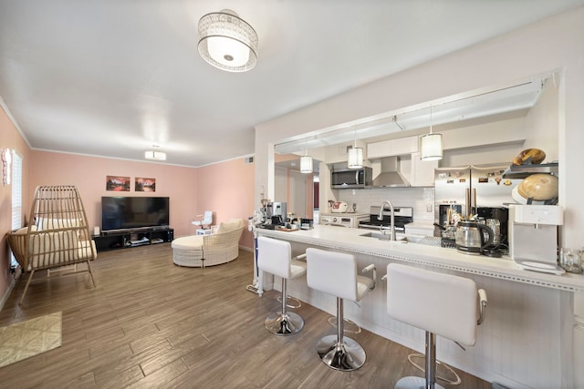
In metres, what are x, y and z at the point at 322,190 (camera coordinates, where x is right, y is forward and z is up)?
(0.73, 5.18, 0.09)

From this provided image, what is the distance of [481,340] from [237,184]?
550cm

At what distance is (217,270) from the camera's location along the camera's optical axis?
4121 mm

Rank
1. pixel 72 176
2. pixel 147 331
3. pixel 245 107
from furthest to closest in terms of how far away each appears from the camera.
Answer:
pixel 72 176, pixel 245 107, pixel 147 331

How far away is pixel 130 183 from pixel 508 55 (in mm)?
7801

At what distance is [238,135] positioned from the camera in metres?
4.01

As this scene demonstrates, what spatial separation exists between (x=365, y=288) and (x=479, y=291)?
74 cm

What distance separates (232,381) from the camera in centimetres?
160

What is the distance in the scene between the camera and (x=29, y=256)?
280cm

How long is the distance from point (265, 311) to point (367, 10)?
2945mm

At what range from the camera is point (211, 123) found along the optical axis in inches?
133

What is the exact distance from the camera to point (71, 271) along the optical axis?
13.2 ft

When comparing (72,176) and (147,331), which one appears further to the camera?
(72,176)

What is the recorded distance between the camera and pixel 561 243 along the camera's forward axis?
4.43 ft

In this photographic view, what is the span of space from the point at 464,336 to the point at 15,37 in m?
3.52

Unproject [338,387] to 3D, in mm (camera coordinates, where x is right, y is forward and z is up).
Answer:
(338, 1553, -1391)

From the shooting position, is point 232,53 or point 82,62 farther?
point 82,62

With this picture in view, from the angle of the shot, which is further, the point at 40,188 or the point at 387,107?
the point at 40,188

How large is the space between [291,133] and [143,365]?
2.78 meters

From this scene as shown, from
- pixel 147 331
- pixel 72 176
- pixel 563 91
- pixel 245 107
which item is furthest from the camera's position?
pixel 72 176

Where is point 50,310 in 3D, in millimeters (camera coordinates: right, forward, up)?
(-2871, 2568, -1379)

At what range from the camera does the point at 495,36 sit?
61.1 inches

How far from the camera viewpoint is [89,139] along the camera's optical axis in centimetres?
421
